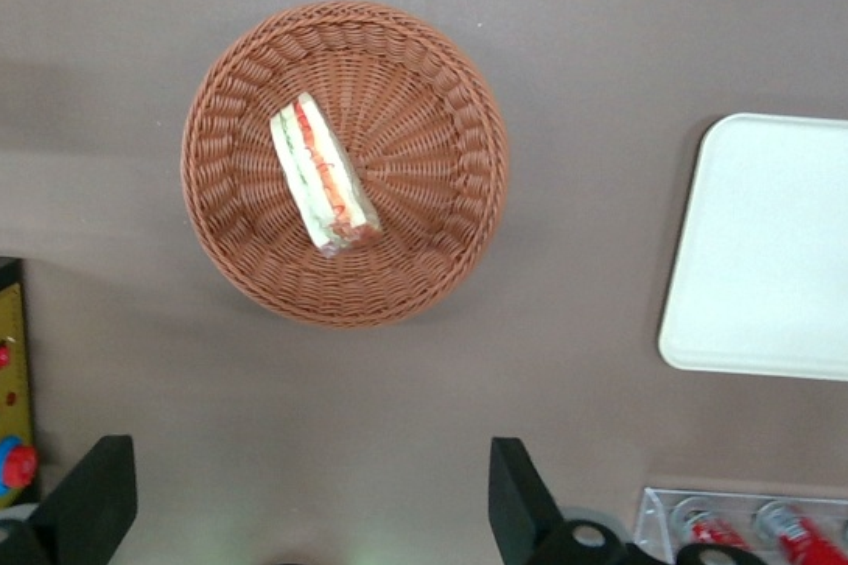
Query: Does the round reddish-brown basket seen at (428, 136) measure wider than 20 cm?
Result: Yes
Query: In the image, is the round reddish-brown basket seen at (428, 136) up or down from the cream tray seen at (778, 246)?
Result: Up
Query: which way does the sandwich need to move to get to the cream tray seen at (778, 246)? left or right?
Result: Right
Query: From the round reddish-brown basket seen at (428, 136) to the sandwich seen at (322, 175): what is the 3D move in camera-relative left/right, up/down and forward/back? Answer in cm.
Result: 9.6 cm to the left, then 4.6 cm down, then 7.4 cm back
